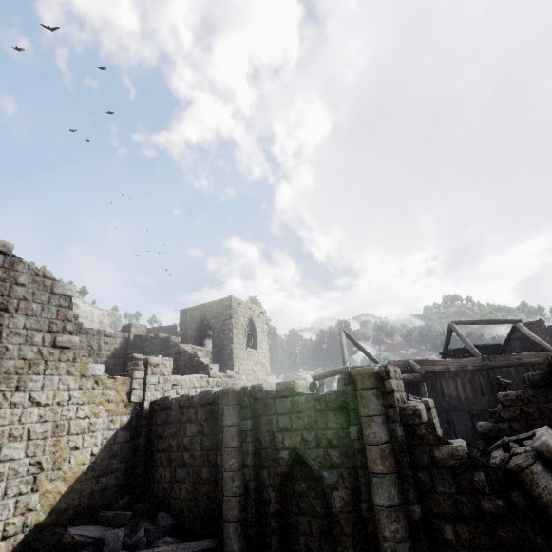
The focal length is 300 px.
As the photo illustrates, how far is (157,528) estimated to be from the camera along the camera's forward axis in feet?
32.7

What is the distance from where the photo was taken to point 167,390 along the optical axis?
539 inches

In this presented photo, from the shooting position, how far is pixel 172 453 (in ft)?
37.3

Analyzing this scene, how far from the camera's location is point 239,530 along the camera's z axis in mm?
8689

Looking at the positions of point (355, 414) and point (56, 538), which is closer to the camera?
point (355, 414)

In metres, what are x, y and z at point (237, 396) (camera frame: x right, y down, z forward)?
(-1.27, 4.01, 10.13)

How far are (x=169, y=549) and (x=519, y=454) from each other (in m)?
9.31

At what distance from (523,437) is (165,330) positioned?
31.8 metres

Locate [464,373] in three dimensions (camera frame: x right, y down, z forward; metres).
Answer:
(12.66, 6.62, 20.06)

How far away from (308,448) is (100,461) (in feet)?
25.1

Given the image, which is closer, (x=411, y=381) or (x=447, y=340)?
(x=411, y=381)

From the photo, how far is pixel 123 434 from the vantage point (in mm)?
11972

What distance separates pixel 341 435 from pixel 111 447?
863 cm

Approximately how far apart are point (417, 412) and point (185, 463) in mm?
8217

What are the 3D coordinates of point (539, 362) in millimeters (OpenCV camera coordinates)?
(17091, 5654, 19192)

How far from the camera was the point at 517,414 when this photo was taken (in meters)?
10.1

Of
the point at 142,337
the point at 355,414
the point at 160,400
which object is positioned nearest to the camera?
the point at 355,414

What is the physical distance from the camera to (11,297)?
1026 cm

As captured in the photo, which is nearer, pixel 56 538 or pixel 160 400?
pixel 56 538

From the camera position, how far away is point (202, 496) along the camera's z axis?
10.2 metres

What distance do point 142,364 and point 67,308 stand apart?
3733mm

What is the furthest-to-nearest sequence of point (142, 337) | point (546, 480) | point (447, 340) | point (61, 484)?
point (447, 340), point (142, 337), point (61, 484), point (546, 480)

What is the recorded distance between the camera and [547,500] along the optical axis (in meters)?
5.53
